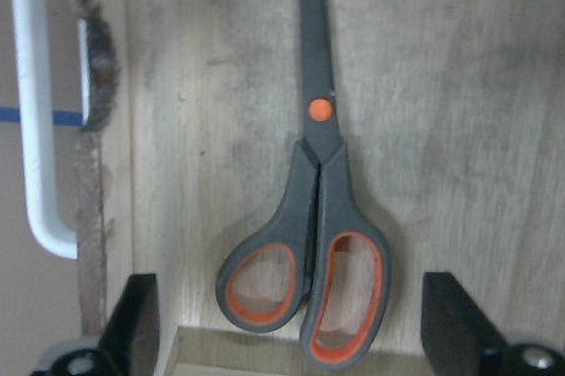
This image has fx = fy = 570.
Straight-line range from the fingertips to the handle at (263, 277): 13.1 cm.
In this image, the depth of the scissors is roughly 26.8 cm.
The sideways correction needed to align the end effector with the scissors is 1.8 cm to the right.
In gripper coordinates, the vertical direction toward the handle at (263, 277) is down.
